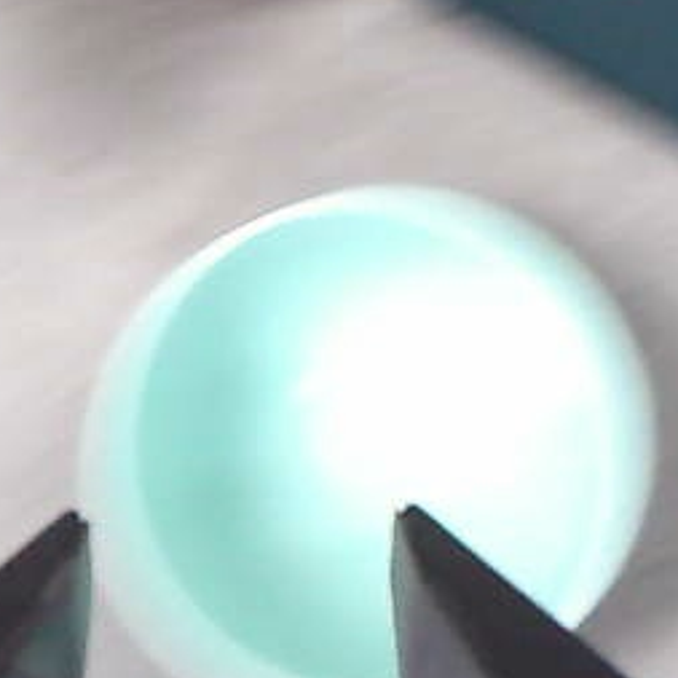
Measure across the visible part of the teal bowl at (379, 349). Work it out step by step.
Physical size ~ 15.5 cm
Edges: (109, 594), (615, 307)
Size in pixels = sqrt((615 - 109)**2 + (594 - 307)**2) = 582 px
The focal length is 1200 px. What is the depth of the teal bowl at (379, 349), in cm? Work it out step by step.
Distance = focal length * physical size / size in pixels = 1200 * 15.5 / 582 = 32.0 cm
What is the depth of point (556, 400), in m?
0.311
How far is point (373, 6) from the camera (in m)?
0.373
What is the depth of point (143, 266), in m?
0.364
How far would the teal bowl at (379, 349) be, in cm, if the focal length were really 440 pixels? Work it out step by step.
Distance = focal length * physical size / size in pixels = 440 * 15.5 / 582 = 11.7 cm
